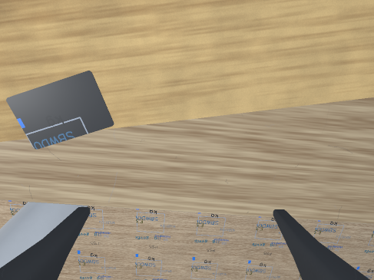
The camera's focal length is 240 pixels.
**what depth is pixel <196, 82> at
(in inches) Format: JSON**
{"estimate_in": 8.6}

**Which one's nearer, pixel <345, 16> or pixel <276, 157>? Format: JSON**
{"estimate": "pixel <345, 16>"}

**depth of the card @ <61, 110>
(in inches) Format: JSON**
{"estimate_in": 8.9}

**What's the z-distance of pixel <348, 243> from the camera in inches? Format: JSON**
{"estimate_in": 41.8}

